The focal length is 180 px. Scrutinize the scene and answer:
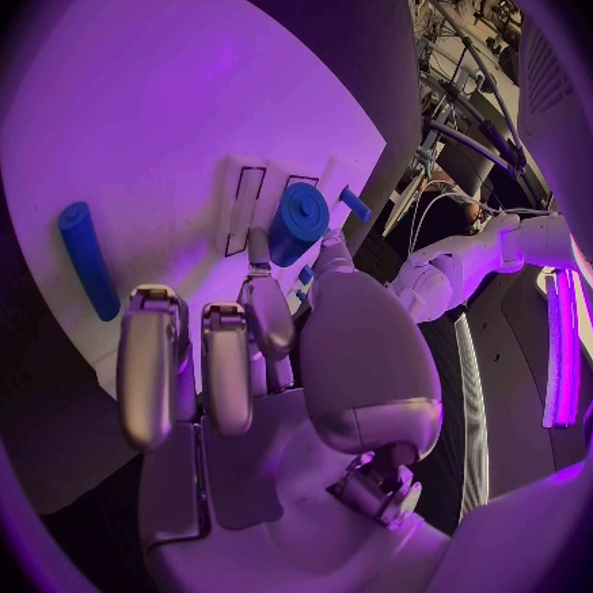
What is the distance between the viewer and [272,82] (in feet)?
0.24

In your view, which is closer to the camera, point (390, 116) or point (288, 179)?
point (288, 179)

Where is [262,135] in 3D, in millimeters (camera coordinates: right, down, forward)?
(-21, -79, 93)

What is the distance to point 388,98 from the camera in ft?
0.53

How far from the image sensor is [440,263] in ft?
0.94

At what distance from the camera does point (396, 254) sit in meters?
2.31

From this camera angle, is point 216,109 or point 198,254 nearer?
point 216,109

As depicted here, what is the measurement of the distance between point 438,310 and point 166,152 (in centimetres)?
39.5

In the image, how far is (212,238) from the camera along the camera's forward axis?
11.6cm

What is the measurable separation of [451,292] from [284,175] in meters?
0.34

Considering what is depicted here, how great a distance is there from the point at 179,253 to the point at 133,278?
0.03 m

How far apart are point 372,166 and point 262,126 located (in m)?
0.24

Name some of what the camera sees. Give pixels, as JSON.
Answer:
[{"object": "short blue plastic cylinder", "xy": [299, 223]}]

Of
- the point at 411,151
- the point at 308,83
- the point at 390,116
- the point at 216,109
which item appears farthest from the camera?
the point at 411,151

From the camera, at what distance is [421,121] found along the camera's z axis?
0.32m

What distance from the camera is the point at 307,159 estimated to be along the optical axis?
0.14 m

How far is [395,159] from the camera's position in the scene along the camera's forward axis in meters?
0.35

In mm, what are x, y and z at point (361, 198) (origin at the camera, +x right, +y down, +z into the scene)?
(131, -155, 328)
